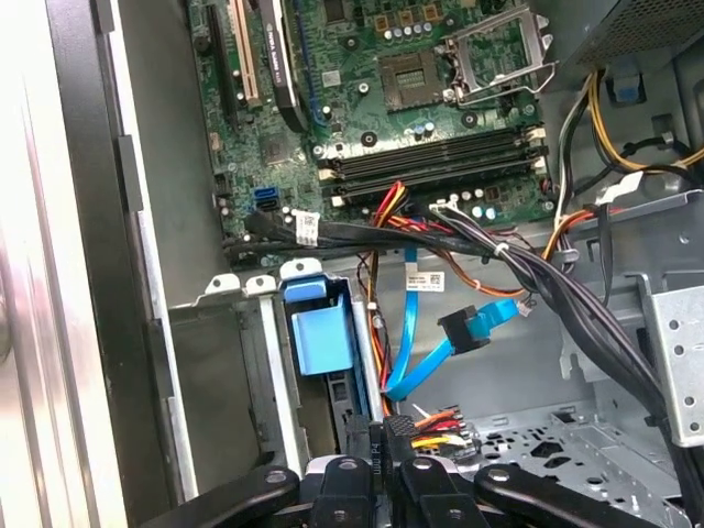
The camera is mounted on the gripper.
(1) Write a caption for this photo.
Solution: A gripper reaches into an open desktop computer with a green circuit board and loose cables.
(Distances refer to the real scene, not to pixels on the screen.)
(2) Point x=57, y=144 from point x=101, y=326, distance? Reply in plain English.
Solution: approx 27.0 centimetres
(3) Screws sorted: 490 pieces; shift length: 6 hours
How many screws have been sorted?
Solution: 490 screws have been sorted.
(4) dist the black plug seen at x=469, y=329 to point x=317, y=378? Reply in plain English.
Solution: That's roughly 7.6 centimetres.
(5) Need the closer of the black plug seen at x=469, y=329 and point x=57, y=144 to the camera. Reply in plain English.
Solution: The closer one is the black plug seen at x=469, y=329.
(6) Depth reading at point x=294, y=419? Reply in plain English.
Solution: Its depth is about 18.5 centimetres.
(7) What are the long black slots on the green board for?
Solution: They are normally used to hold memory modules.
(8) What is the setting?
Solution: It is the inside of an open metal computer case.
